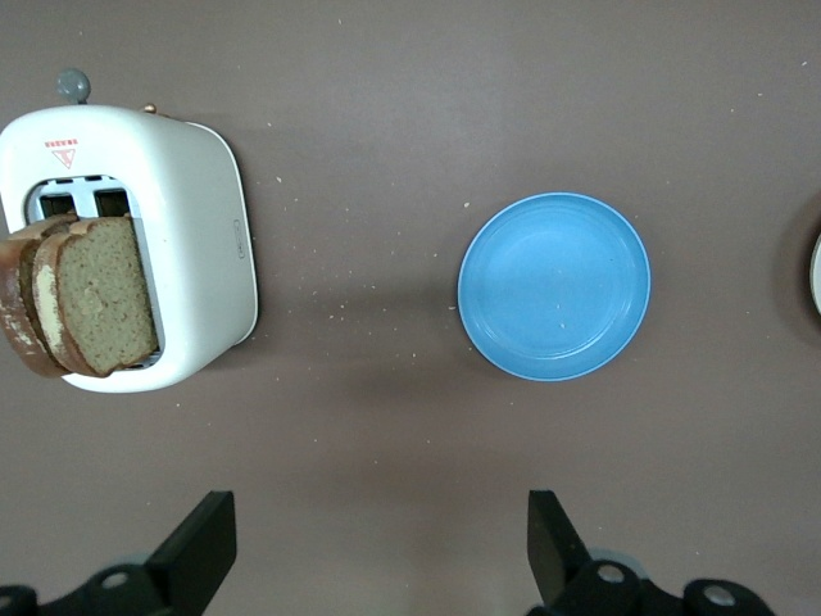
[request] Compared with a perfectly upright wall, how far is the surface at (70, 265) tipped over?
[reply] 7 deg
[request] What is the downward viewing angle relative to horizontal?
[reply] 76 deg
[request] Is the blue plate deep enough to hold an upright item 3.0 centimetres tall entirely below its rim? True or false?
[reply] false
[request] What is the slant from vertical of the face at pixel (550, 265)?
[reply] 89 deg
